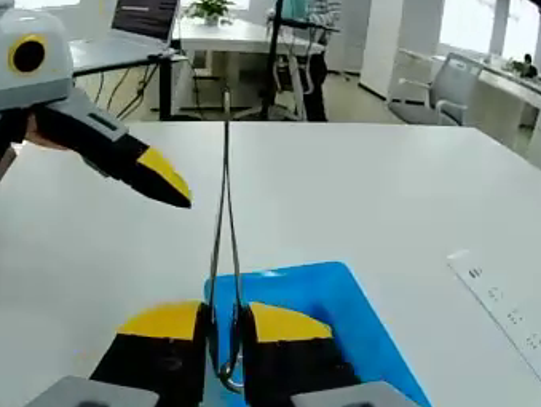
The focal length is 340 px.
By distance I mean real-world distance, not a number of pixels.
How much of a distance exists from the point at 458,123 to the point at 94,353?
7.719ft

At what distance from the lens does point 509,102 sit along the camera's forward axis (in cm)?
259.5

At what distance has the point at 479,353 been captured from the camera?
0.26 m

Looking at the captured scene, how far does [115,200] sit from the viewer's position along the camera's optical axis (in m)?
0.39

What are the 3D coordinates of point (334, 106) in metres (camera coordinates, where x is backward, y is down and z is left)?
(-3.352, -0.988, -0.677)

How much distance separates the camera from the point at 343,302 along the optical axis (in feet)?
0.90

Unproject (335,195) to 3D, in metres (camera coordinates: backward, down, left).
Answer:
(-0.481, -0.010, -0.094)

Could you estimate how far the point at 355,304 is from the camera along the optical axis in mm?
261

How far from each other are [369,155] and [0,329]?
2.026ft

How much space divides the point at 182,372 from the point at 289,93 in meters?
2.45

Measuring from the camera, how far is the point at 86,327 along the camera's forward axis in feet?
0.79

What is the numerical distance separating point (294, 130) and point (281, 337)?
0.61 metres

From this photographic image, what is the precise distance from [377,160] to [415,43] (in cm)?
382.3

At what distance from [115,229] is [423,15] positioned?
4.33m

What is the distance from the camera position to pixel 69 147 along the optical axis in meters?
0.21

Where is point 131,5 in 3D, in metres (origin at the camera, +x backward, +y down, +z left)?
(-0.711, -0.509, 0.354)

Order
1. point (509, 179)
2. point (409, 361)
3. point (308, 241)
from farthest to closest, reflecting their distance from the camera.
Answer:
point (509, 179)
point (308, 241)
point (409, 361)

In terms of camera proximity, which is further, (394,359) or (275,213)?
(275,213)

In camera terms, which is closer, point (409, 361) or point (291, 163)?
point (409, 361)

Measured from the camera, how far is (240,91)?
9.168 feet

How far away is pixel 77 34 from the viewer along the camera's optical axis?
3364mm

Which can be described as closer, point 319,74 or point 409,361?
point 409,361

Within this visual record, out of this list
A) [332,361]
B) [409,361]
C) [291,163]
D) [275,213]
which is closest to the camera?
[332,361]
